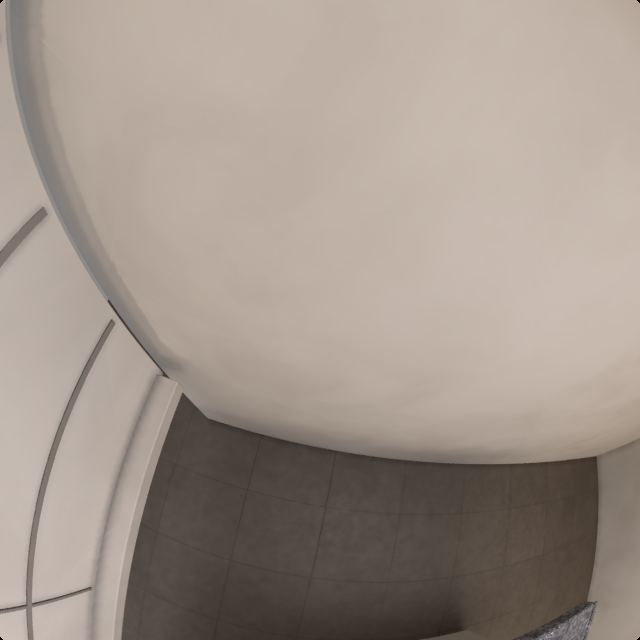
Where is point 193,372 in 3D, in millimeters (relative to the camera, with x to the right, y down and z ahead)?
(-420, 174, 823)

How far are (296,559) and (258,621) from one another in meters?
0.496

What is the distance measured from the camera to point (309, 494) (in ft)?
4.289

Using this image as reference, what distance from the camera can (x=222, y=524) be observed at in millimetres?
1133

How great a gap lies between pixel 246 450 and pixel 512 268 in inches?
60.94

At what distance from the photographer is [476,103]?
0.155 m

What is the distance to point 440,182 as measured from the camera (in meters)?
0.229

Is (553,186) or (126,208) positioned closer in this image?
(553,186)

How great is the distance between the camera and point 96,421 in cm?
44.3

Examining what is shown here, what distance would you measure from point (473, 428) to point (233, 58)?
1.102 meters

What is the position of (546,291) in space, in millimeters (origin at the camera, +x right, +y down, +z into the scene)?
(328, -41, 296)

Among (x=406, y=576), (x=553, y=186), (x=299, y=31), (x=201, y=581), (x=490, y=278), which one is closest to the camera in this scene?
(x=299, y=31)

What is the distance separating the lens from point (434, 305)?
1.224 feet

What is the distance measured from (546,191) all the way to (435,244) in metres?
0.151

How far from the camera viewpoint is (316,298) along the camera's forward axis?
41.2 centimetres

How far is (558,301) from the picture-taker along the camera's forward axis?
30.2cm

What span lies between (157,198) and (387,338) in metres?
0.425

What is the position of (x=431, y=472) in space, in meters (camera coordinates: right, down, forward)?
(0.704, 0.963, 1.430)

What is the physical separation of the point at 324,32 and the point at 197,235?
301 millimetres

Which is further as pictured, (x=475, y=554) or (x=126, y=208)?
(x=475, y=554)

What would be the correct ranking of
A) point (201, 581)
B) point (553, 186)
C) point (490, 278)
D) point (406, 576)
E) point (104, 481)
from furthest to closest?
point (406, 576) → point (201, 581) → point (104, 481) → point (490, 278) → point (553, 186)

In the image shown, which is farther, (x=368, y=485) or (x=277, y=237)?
(x=368, y=485)

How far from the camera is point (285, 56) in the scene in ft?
0.506
